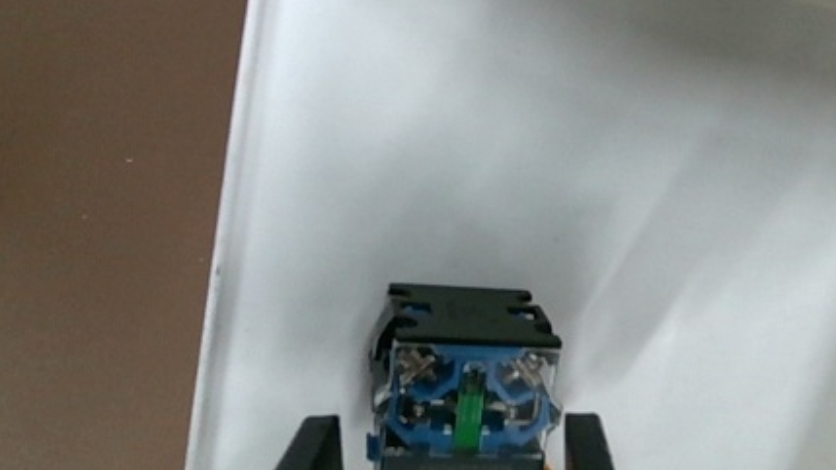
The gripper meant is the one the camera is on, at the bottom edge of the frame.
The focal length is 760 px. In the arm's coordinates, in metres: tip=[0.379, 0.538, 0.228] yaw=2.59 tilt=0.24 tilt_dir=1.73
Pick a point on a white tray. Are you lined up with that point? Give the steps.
White tray: at (794, 168)
Where the gripper would land: (451, 451)
Gap right in the image ≈ 0.080 m
Gap up in the image ≈ 0.057 m
Image right, in the arm's axes = (cos(yaw), sin(yaw)) = (cos(2.59), sin(2.59)) = (-0.852, 0.524)
Image up, in the arm's axes = (-sin(yaw), cos(yaw)) = (-0.524, -0.852)
Move = gap right × image right + gap up × image up = 0.080 × (-0.852, 0.524) + 0.057 × (-0.524, -0.852) = (-0.098, -0.007) m
Target = tip + move = (0.379, 0.538) + (-0.098, -0.007) = (0.281, 0.531) m
Length of the move = √((-0.098)² + (-0.007)²) = 0.098 m
Lined up (within 0.02 m)? 0.098 ≥ 0.02, so no
